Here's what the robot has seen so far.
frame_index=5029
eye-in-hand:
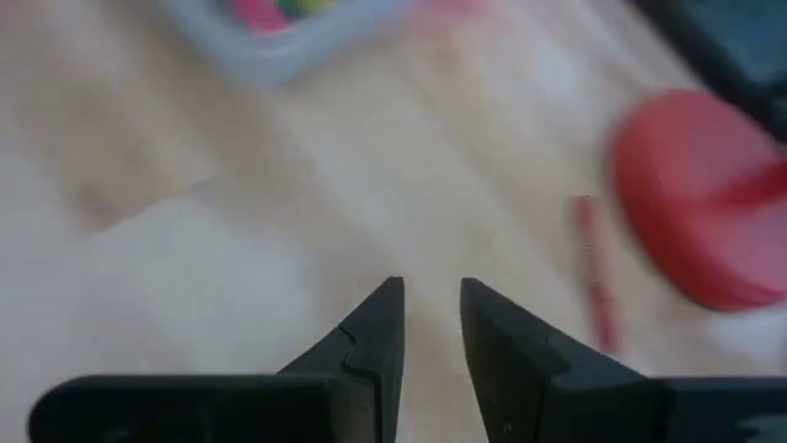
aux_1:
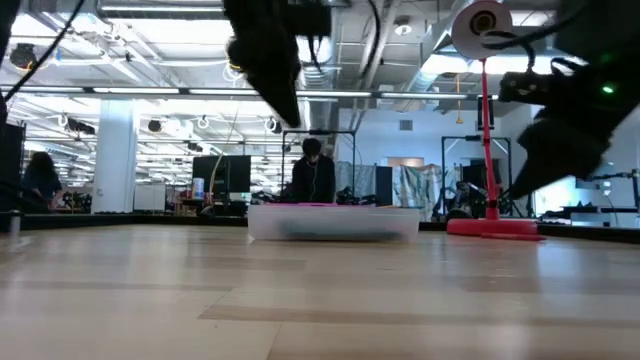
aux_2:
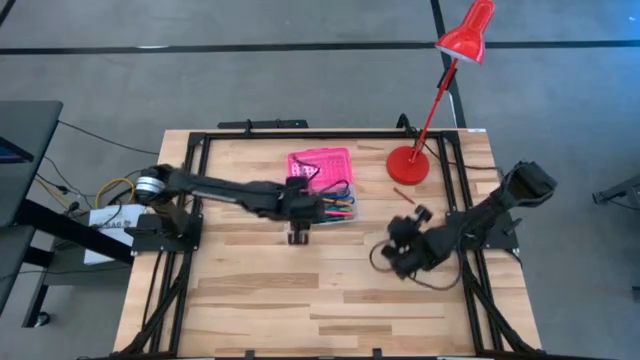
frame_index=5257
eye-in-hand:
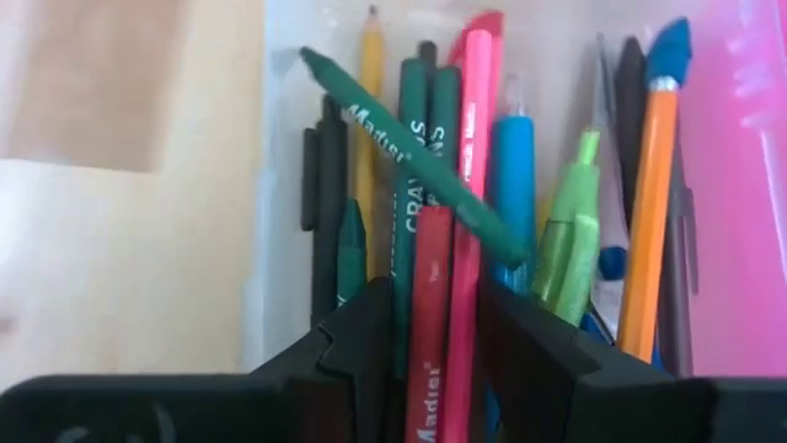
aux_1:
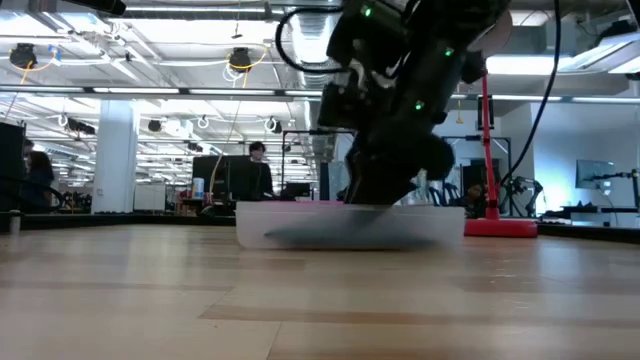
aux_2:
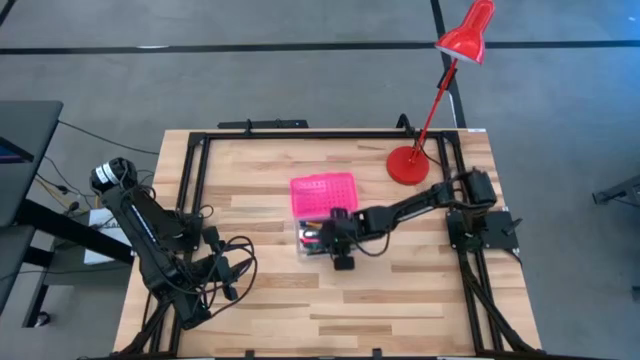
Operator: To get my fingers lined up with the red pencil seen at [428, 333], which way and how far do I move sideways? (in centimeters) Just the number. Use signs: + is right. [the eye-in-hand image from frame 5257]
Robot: -0.2
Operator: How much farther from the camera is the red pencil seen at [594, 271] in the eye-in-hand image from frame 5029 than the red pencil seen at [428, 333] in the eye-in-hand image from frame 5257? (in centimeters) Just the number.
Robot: 11.1
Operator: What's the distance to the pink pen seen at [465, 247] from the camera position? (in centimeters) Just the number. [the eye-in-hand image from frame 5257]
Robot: 10.2
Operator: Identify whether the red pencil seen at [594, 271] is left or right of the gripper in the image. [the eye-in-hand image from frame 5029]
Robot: right
